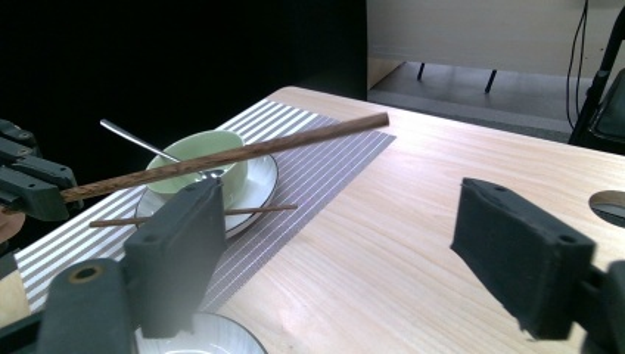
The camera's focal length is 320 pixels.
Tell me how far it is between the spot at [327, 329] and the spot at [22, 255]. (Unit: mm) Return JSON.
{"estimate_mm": 423}
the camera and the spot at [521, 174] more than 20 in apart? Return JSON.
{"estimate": false}
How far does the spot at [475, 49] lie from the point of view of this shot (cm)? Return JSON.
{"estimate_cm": 139.4}
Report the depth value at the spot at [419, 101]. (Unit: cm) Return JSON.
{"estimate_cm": 179.6}
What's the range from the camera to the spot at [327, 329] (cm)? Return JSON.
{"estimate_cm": 26.5}
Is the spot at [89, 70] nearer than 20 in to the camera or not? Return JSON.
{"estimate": false}
